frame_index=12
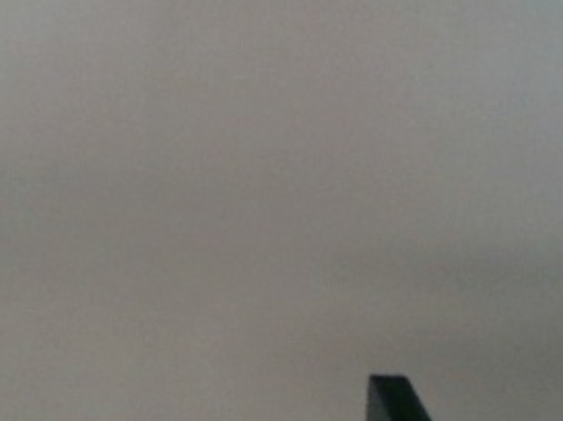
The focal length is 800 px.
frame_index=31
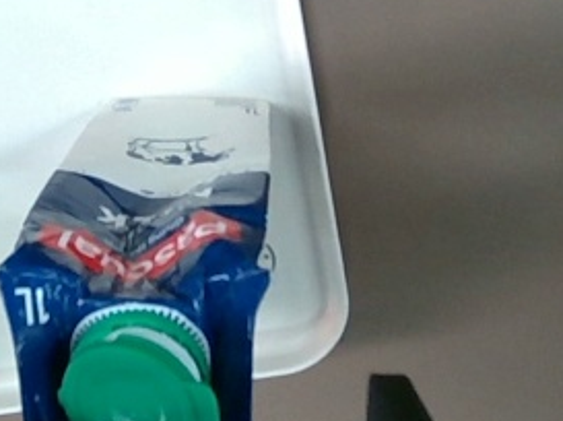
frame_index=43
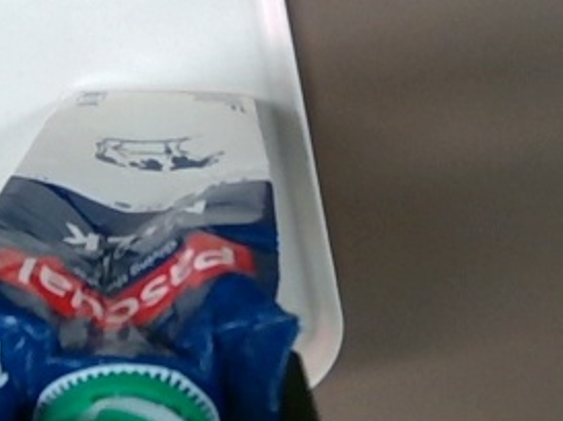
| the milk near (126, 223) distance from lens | 0.153 m |
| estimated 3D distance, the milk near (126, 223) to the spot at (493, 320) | 0.227 m |
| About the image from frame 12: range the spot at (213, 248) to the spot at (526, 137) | 0.241 m |
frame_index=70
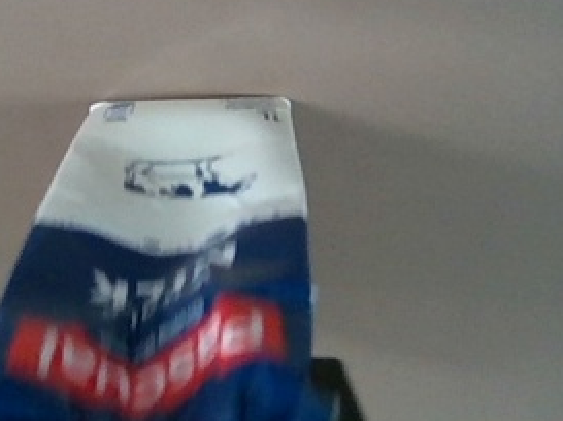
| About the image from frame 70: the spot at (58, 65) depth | 0.277 m |
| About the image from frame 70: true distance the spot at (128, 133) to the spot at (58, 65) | 0.043 m |
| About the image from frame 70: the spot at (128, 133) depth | 0.260 m |
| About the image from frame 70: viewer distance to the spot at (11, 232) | 0.309 m |
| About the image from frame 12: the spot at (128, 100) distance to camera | 0.565 m |
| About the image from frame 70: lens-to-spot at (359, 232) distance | 0.315 m |
